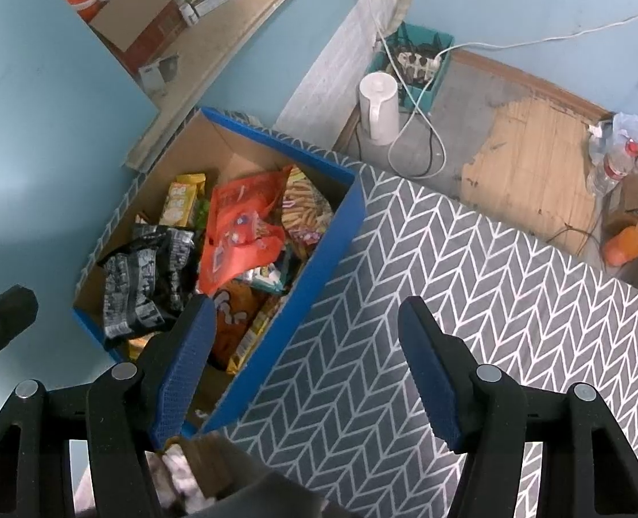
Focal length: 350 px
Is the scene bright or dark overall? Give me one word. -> Bright
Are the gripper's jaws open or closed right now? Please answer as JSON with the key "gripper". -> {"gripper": "open"}
Can you estimate how far point (486, 16) is from the black bag at (143, 285)? -> 137.1 centimetres.
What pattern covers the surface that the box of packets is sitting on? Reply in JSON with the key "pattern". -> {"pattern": "grey and white chevron"}
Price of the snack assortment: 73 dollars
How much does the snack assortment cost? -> The snack assortment costs 73 dollars.
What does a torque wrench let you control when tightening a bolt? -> The amount of turning force
